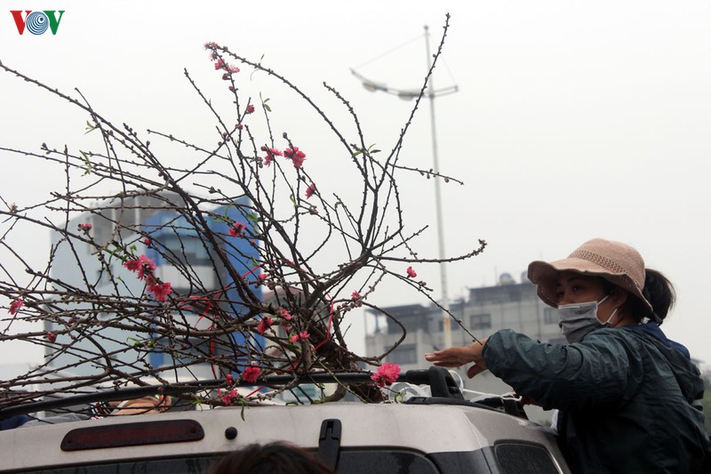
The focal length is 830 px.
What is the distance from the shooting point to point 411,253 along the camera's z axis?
10.5 feet

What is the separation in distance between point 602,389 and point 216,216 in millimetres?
1436

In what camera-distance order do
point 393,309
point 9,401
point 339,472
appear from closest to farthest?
point 339,472
point 9,401
point 393,309

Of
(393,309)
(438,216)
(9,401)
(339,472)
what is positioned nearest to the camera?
(339,472)

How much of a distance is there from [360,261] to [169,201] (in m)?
0.69

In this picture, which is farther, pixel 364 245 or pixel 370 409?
pixel 364 245

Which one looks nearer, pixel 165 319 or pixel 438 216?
pixel 165 319

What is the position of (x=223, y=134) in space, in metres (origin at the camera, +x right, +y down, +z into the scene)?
(-0.47, -0.36, 2.97)

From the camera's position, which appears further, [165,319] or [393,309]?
[393,309]

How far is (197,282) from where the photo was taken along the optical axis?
3117 mm

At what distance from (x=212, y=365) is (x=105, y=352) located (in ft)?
1.15

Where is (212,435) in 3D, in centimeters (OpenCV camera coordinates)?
(-37, 51, 214)

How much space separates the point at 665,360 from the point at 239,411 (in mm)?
1543

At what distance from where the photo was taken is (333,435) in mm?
2053

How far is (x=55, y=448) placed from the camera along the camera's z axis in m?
2.20

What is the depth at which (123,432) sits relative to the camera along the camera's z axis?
217 cm

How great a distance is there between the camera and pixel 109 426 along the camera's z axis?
220 centimetres

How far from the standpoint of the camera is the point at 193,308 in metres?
3.04

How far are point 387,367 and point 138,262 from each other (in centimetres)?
97

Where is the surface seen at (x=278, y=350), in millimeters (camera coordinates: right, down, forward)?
(-270, 399, 2930)

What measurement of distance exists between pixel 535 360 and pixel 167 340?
135 cm

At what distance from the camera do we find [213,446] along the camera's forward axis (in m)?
2.11

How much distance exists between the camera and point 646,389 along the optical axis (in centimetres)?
280
